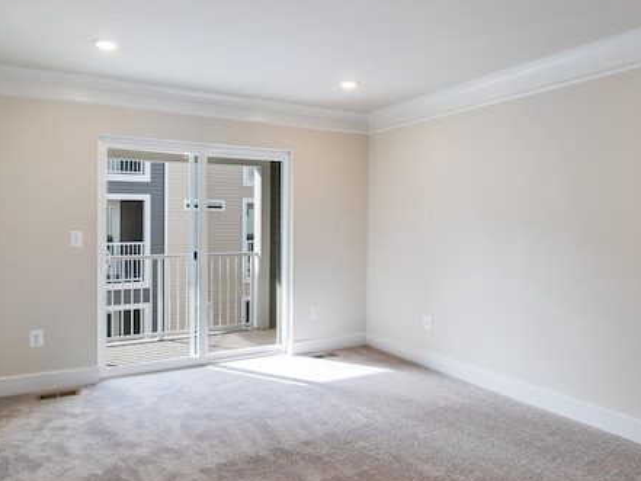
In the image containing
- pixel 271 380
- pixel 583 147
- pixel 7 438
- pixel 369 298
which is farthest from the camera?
pixel 369 298

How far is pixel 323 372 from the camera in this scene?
4.42 meters

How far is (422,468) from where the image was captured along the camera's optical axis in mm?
2741

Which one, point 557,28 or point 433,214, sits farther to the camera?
point 433,214

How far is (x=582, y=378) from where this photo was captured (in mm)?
3503

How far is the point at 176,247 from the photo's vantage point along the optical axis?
584 cm

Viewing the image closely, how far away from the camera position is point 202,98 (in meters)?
4.34

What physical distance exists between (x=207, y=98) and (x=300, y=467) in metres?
3.17

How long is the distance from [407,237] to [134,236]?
3633 mm

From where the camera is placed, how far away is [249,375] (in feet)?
14.0

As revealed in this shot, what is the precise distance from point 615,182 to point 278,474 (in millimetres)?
2737

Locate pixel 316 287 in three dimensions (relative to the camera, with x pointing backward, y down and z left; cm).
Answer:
(-510, 48, 6)

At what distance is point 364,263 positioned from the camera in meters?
5.41

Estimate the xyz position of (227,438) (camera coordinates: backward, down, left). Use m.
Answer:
(-3.00, 1.23, 0.58)

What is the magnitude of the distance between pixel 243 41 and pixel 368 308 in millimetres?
3234

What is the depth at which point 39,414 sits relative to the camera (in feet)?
10.6

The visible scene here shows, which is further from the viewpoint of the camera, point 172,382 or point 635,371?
point 172,382

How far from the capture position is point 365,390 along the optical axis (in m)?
3.98

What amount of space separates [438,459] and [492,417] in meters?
0.84

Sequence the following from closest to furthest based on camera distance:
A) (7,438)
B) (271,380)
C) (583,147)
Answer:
1. (7,438)
2. (583,147)
3. (271,380)

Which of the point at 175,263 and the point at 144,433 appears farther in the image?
the point at 175,263

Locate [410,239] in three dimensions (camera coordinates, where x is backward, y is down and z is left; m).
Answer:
(-4.87, -0.01, -0.86)

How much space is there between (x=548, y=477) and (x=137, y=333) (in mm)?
4344
